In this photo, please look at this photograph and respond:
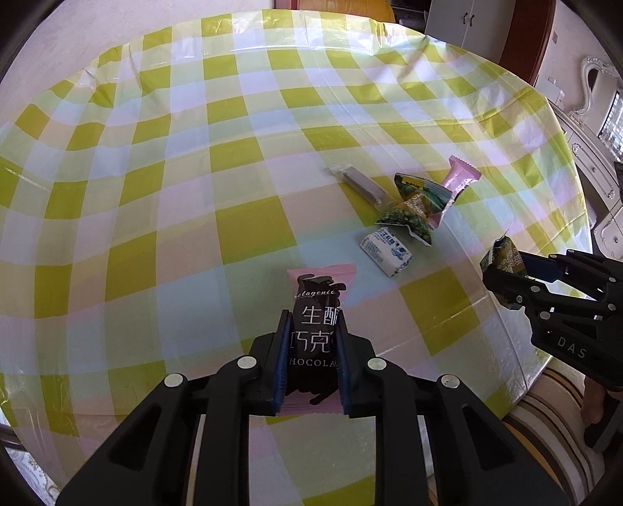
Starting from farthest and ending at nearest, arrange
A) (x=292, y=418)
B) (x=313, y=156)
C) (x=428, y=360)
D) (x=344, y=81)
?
(x=344, y=81)
(x=313, y=156)
(x=428, y=360)
(x=292, y=418)

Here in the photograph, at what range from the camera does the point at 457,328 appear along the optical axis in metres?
0.151

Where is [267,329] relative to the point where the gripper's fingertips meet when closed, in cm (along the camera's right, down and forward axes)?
(-2.8, 1.0, 1.4)

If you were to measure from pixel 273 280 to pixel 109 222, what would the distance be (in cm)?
19.0

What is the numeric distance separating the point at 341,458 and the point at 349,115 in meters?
0.377

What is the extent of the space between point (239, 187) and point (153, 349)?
15.6 cm

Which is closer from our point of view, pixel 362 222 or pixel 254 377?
pixel 254 377

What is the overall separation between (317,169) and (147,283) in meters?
0.186

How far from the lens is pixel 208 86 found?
10.94 inches

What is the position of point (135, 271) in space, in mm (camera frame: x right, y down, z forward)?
(-145, 10, 158)

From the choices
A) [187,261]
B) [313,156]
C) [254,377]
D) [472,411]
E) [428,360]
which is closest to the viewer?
[472,411]

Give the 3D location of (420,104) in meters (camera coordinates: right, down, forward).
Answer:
(0.189, -0.271, 0.325)

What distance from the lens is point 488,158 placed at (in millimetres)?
285

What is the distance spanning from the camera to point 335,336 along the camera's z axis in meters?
0.098

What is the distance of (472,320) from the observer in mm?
154

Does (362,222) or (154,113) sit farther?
(154,113)

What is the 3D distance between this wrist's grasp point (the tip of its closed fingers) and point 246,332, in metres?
0.045

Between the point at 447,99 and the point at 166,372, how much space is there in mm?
553

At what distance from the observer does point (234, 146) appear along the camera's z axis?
243 millimetres

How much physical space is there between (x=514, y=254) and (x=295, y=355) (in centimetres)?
17.5

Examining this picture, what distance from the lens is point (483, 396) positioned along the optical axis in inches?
4.84

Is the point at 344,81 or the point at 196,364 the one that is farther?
the point at 344,81

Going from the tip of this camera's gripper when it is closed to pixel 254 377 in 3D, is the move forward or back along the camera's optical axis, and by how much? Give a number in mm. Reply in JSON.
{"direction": "back", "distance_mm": 61}

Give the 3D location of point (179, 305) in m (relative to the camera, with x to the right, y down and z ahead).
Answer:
(-0.093, 0.032, 0.148)

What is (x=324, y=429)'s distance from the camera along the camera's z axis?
0.115 metres

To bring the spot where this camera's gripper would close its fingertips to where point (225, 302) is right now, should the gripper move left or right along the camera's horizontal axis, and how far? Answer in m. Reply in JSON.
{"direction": "left", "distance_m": 0.058}

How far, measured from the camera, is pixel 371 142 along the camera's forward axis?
263 mm
